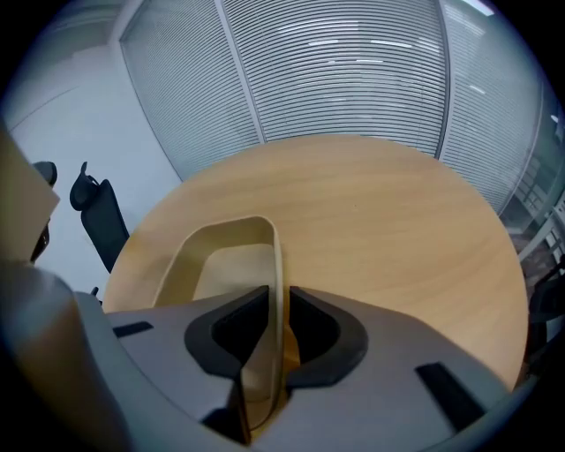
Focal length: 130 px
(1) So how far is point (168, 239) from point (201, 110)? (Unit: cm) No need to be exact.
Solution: Approximately 97 centimetres.
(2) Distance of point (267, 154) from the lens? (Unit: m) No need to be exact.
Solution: Roughly 0.48 metres.
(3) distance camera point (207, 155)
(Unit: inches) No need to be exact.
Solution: 37 inches from the camera.
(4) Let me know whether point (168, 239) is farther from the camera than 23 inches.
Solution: No
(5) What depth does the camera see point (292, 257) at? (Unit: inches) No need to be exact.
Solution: 6 inches.
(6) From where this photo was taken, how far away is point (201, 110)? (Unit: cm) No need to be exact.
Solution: It's roughly 67 centimetres from the lens.
